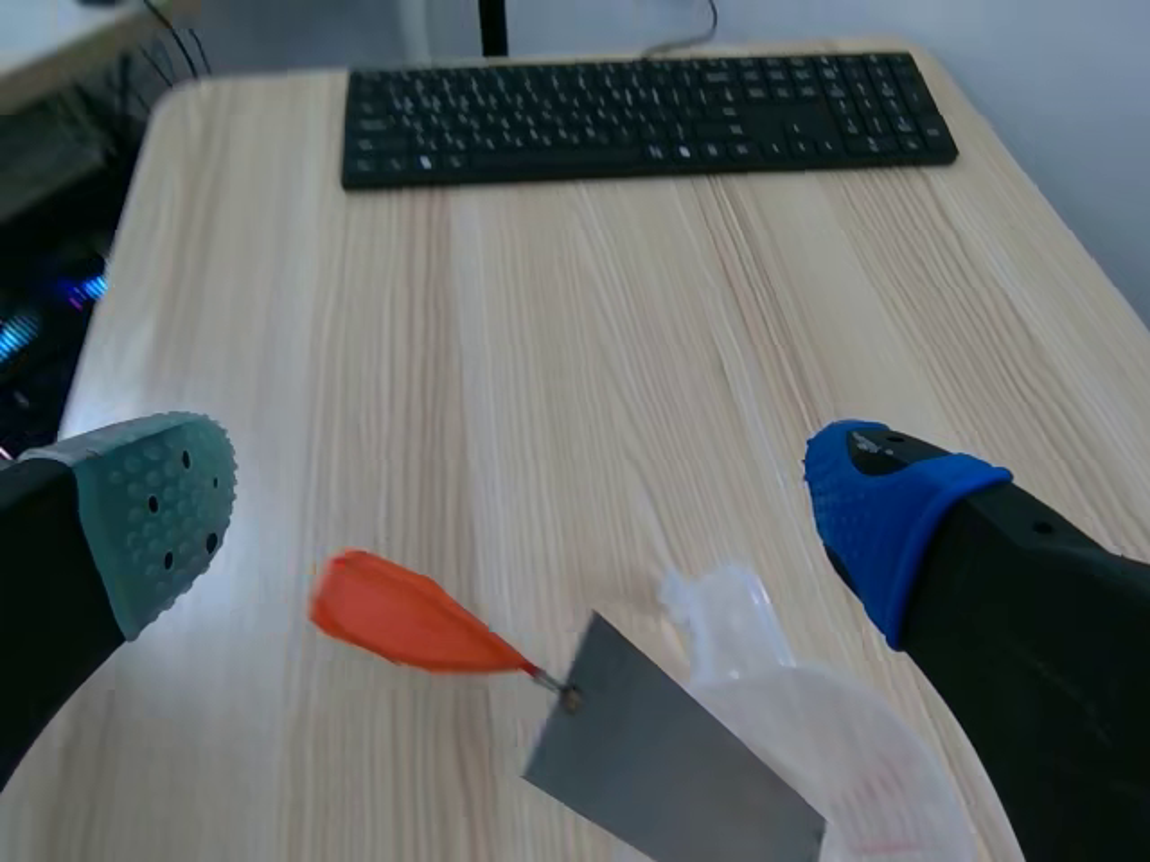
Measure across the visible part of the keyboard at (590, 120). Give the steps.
Actual size ≈ 41.0 cm
Edge pixels: (345, 130), (934, 106)
Size in the image = √((934 - 345)² + (130 - 106)²) = 589 px
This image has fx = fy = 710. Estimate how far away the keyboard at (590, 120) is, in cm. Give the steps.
Distance from the camera = focal length × actual size / size in the image = 710 × 41.0 / 589 = 49.4 cm
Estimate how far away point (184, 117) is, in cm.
49.4
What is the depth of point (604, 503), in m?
0.334
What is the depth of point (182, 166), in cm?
46.5
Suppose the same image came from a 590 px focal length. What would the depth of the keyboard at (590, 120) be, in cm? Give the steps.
Distance from the camera = focal length × actual size / size in the image = 590 × 41.0 / 589 = 41.1 cm
